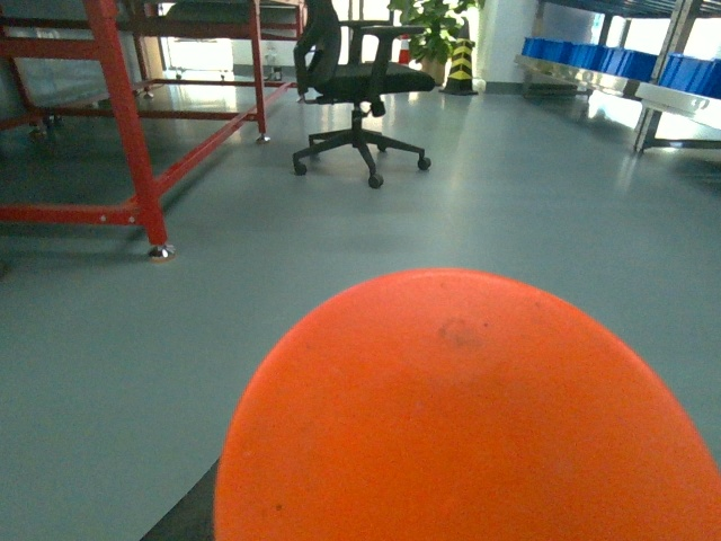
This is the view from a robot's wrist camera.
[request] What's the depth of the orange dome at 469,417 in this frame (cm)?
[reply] About 7.7cm
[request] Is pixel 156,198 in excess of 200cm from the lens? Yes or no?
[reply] No
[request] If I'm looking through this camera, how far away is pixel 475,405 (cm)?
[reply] About 7.8cm
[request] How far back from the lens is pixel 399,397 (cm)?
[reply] About 8.0cm
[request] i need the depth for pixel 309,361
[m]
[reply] About 0.086m
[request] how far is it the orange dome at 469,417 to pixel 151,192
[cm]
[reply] About 135.7cm
